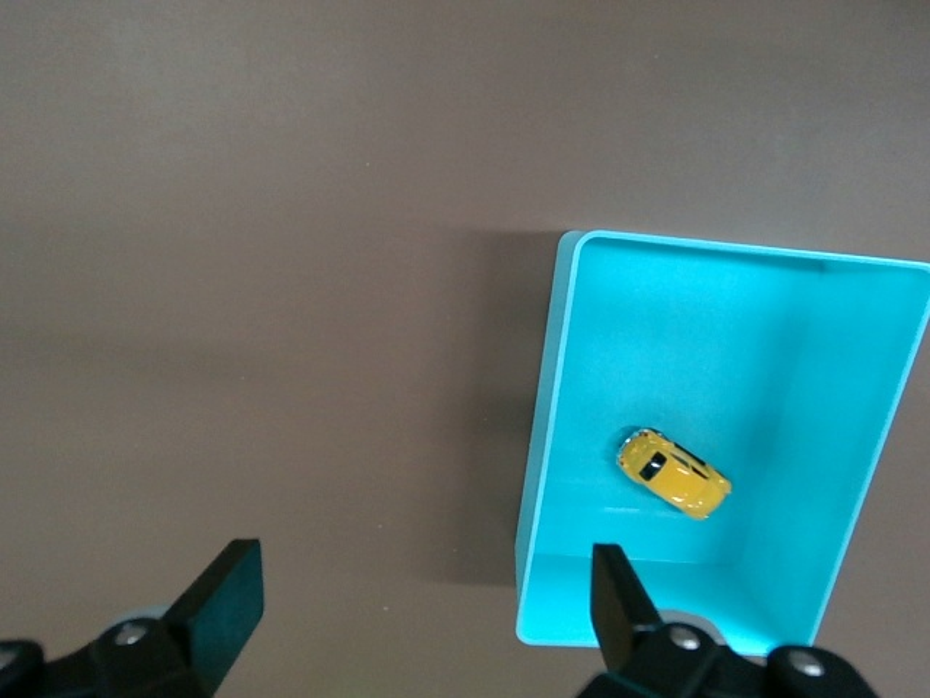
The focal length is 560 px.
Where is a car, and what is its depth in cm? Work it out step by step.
Position in the image: (672, 474)
Endpoints: (625, 443), (719, 504)
Size in pixels = √((719 − 625)² + (504 − 443)²) = 112 px
True size ≈ 10.0 cm
Distance from the camera = focal length × true size / size in pixels = 560 × 10.0 / 112 = 50.0 cm
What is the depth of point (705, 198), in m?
0.442
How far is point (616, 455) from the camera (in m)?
0.505
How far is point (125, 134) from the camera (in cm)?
41.4
